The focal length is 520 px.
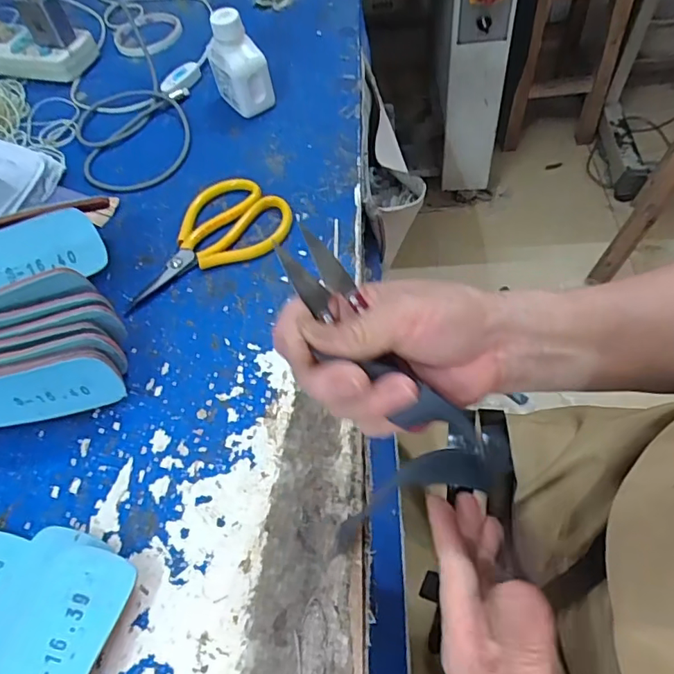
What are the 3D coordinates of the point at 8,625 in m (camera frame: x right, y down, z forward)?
(-0.188, 0.165, 0.301)

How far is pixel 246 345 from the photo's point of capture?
416mm

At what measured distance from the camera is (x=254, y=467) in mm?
364

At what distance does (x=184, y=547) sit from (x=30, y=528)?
110 millimetres

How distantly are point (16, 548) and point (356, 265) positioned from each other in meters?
0.321

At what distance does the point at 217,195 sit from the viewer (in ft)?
1.637

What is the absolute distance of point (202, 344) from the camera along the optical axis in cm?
42.2

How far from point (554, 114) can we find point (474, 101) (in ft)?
1.548

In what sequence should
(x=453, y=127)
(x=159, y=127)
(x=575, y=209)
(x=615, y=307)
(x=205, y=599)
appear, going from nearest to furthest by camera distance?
(x=615, y=307)
(x=205, y=599)
(x=159, y=127)
(x=453, y=127)
(x=575, y=209)

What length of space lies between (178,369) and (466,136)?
1042 mm

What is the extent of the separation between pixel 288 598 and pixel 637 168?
1.381m

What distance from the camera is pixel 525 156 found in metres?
1.443

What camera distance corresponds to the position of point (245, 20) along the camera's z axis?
68.0cm

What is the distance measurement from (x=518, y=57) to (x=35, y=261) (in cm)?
128.1

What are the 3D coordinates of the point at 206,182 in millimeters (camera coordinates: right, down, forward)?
(-134, -159, 534)

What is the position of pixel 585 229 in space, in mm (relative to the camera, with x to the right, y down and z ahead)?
(621, -269, 1279)

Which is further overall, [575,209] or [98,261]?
[575,209]

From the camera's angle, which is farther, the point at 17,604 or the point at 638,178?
the point at 638,178

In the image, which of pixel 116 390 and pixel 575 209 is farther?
pixel 575 209

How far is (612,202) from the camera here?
1301 mm

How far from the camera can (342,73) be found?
58.9 centimetres

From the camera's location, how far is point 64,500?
36.6 centimetres

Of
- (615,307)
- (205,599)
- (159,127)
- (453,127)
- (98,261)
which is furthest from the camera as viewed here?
(453,127)
